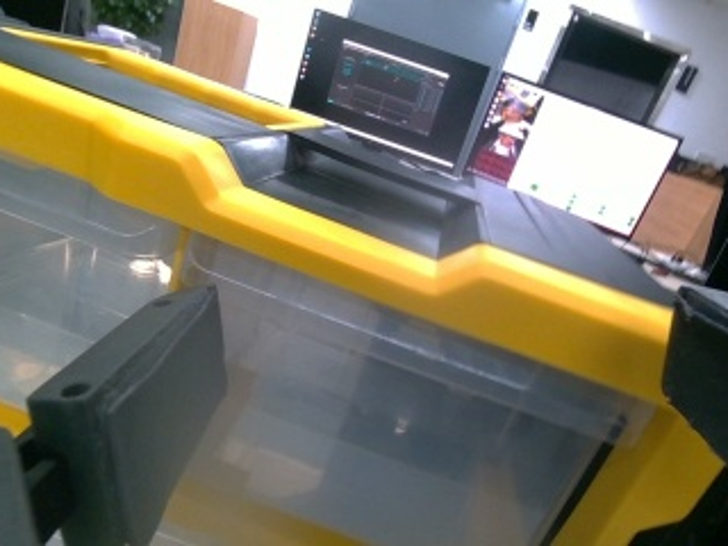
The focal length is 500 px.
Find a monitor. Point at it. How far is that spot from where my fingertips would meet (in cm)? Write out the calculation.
Where the fingertips would meet: at (436, 301), depth ≈ 11.2 cm
Monitor: at (385, 85), depth ≈ 154.9 cm
Ahead = object depth − fingertip depth = 154.9 − 11.2 = 143.7 cm
Right of the fingertips ≈ -4.4 cm
Down from the fingertips ≈ -59.2 cm
Total distance = √(ahead² + right² + down²) = √(143.7² + (-4.4)² + (-59.2)²) = 155.5 cm
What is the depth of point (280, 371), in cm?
13.1
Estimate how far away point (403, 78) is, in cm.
154.7
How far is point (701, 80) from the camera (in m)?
3.37
